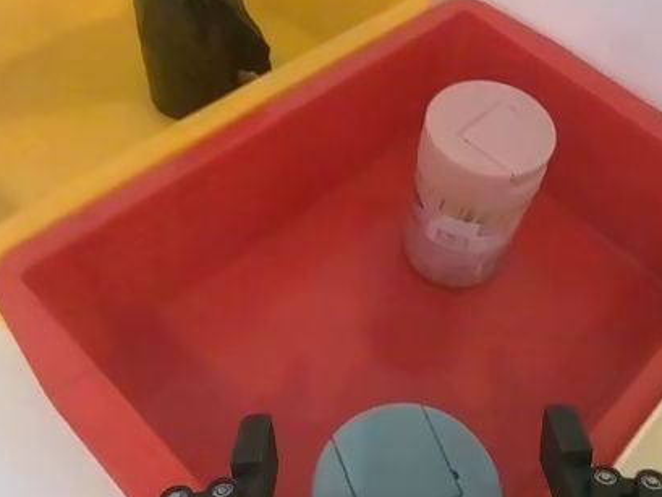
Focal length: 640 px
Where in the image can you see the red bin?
<154, 253>
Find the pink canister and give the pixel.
<478, 180>
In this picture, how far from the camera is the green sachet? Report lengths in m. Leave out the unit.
not visible
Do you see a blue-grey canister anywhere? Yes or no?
yes
